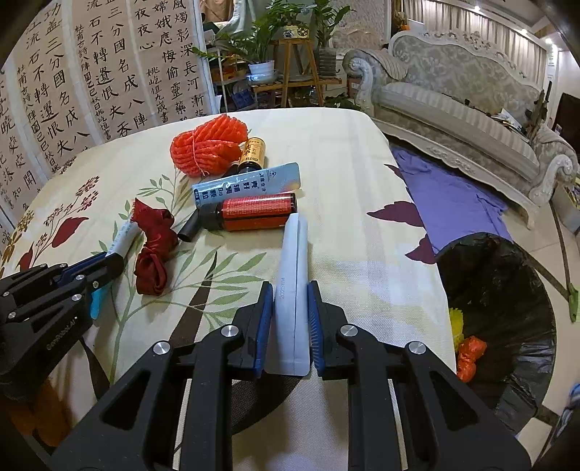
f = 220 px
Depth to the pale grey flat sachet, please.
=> About 0.122 metres.
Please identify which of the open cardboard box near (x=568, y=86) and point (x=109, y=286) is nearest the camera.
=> I don't see an open cardboard box.
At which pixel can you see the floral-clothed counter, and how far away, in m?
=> (x=348, y=174), 0.199 metres
